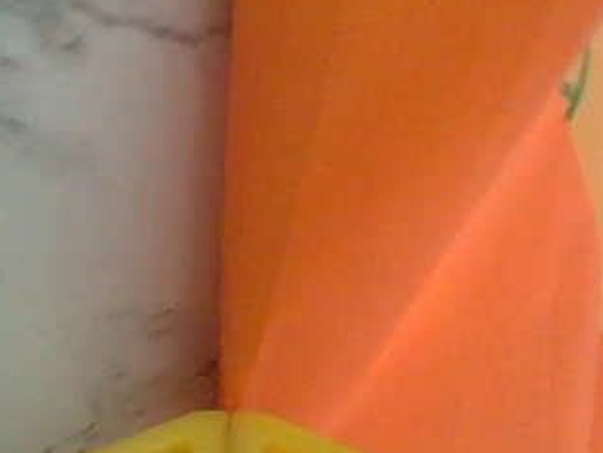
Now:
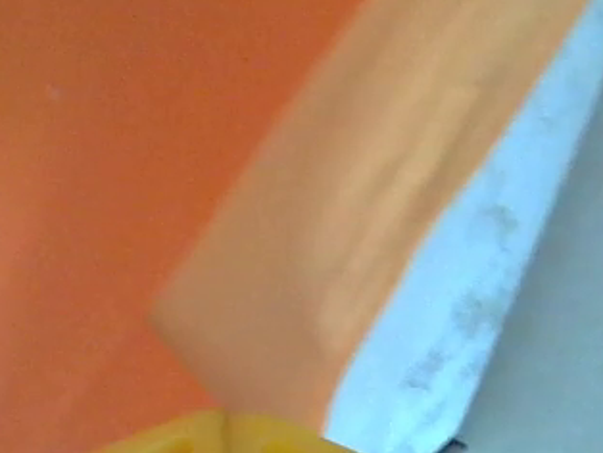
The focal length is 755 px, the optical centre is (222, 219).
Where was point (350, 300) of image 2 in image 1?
out of view
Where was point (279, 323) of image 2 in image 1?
out of view
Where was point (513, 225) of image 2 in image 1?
out of view
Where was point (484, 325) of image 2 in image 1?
out of view
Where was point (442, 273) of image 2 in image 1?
out of view
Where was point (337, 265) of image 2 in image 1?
out of view
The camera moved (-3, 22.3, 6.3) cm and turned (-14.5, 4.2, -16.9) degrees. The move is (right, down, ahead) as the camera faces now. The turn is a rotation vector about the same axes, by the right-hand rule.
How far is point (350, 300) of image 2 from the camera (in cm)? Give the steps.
Match in image 1: out of view, so can't triangulate
Depth by eye ≈ 28.5 cm
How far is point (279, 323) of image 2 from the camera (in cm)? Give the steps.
Match in image 1: out of view, so can't triangulate
Depth by eye ≈ 24.4 cm
